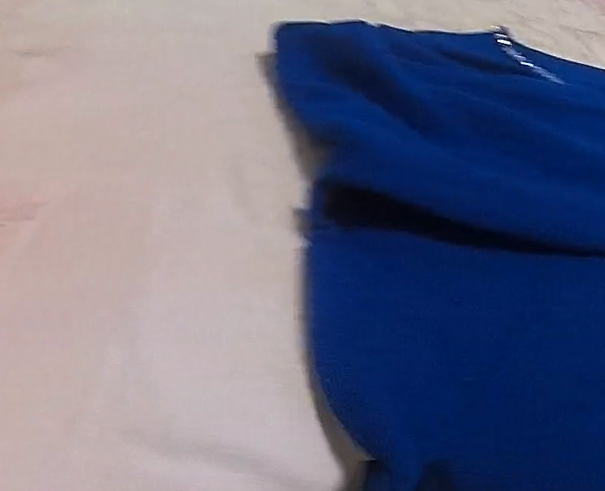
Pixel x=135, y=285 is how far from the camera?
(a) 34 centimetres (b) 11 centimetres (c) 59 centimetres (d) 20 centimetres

d

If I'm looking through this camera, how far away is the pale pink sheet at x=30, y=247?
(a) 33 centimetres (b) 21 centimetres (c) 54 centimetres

b

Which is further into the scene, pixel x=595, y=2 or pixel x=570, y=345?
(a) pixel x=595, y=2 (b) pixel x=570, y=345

a

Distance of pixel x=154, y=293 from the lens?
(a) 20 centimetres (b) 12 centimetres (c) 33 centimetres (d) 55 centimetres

a

